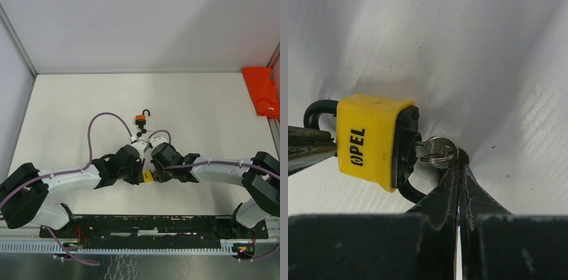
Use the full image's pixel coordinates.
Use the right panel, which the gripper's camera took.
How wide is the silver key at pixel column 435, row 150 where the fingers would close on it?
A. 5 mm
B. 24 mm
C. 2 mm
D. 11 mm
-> B. 24 mm
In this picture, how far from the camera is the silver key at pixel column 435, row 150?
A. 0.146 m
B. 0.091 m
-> A. 0.146 m
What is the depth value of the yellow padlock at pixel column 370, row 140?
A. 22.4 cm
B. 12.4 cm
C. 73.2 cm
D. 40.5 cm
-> B. 12.4 cm
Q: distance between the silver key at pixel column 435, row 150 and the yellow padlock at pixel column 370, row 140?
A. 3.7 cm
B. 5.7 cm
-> A. 3.7 cm
